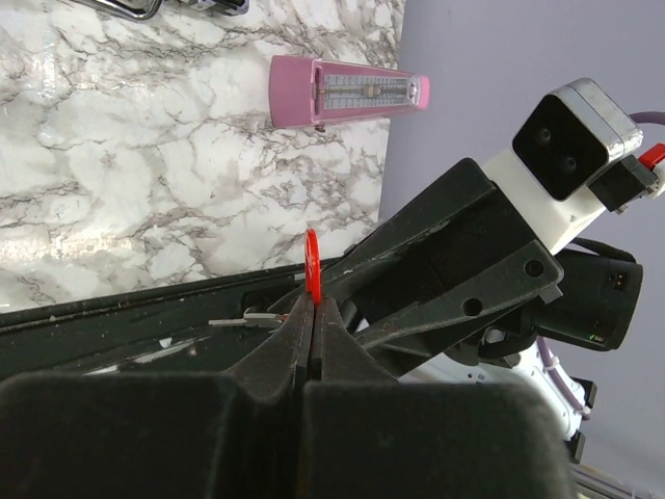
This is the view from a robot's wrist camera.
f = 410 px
Say whether the tag at (x=311, y=262) is located less than 30 centimeters from the camera that shot this.
(A) No
(B) Yes
Answer:
(B) Yes
How far off is the pink box at (x=348, y=92) from the tag at (x=311, y=262)?
(A) 87.0 centimeters
(B) 21.0 centimeters
(C) 42.7 centimeters
Answer:
(C) 42.7 centimeters
Let me know the depth of the pink box at (x=348, y=92).
(A) 76.9 centimeters
(B) 50.6 centimeters
Answer:
(B) 50.6 centimeters
Need depth of pixel (x=398, y=56) from the camera.
(A) 159.9 centimeters
(B) 79.1 centimeters
Answer:
(B) 79.1 centimeters
How far is pixel (x=473, y=241) from where the picture was taken?
(A) 20.4 centimeters
(B) 10.9 centimeters
Answer:
(A) 20.4 centimeters
How much distance separates the camera from pixel (x=526, y=226)?
(A) 19.4 centimeters
(B) 39.4 centimeters
Answer:
(A) 19.4 centimeters
What's the range from the camera to pixel (x=69, y=160)?
(A) 56.7 centimeters
(B) 37.3 centimeters
Answer:
(B) 37.3 centimeters
distance camera pixel (x=35, y=73)
(A) 34.0 centimeters
(B) 19.9 centimeters
Answer:
(A) 34.0 centimeters
